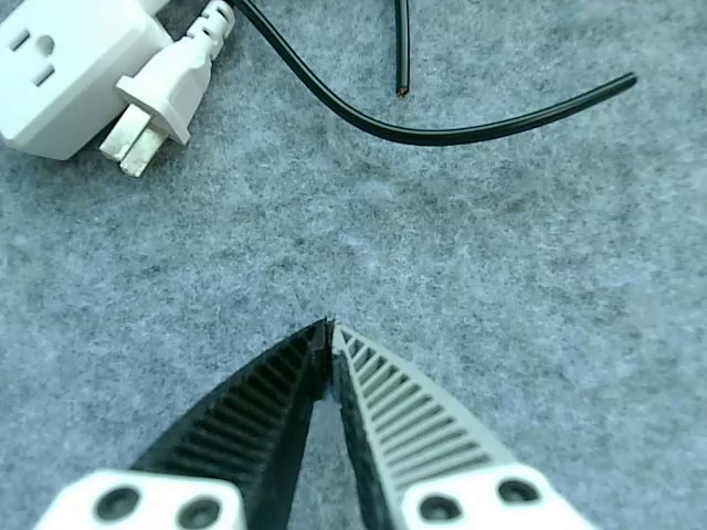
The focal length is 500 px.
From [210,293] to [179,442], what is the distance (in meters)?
0.057

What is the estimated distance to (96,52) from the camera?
120 mm

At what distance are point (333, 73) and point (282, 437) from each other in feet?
0.324

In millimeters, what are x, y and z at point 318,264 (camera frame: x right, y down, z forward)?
(-9, -1, 135)

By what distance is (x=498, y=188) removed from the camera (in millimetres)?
134

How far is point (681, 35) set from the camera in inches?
5.28

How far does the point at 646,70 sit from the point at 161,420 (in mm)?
160

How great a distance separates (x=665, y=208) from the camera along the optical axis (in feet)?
0.427

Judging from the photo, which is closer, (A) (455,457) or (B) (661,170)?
(A) (455,457)

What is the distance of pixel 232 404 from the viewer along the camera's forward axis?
0.094 metres

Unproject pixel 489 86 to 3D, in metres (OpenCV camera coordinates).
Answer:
(0.037, -0.049, 0.136)

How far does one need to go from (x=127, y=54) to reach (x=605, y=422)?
150mm

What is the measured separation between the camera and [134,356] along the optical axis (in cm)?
13.7

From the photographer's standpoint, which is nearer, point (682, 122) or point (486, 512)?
point (486, 512)

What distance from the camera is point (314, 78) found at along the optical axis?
0.134 metres

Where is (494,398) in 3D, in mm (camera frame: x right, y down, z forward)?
(36, 34, 129)

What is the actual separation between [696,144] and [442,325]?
8.2cm

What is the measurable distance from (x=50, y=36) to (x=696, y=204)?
16.8 cm

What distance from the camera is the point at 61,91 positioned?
0.394 ft

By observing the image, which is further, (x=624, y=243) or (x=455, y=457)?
(x=624, y=243)

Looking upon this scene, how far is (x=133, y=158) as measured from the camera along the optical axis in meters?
0.129
